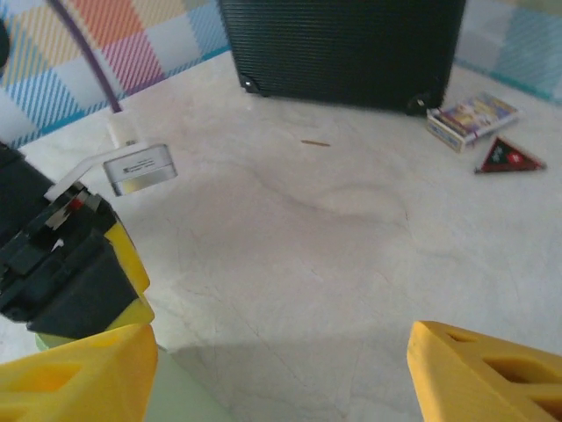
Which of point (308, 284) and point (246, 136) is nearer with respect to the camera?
point (308, 284)

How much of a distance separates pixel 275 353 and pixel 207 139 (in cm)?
32.8

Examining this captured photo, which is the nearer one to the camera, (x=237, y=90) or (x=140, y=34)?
(x=237, y=90)

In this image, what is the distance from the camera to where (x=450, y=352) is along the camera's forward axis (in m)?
0.072

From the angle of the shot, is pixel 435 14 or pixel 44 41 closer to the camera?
pixel 435 14

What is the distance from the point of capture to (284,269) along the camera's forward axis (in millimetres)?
348

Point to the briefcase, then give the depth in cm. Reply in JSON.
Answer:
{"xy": [342, 48], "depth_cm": 41.7}

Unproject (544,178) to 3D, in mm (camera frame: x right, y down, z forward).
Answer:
(282, -36, 359)

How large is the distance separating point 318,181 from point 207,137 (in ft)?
0.641

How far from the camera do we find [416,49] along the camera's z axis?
379mm

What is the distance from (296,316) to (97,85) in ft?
1.965

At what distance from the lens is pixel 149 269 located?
1.246 ft

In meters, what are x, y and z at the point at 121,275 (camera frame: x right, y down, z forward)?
(-0.092, 0.037, 0.203)

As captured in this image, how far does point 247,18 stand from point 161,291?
351mm

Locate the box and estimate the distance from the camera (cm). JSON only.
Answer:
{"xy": [176, 400], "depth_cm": 28.8}

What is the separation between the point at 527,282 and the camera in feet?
0.969

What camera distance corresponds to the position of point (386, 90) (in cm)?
43.5

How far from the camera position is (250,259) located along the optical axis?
0.363 meters

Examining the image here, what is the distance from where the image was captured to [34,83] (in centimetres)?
60.1
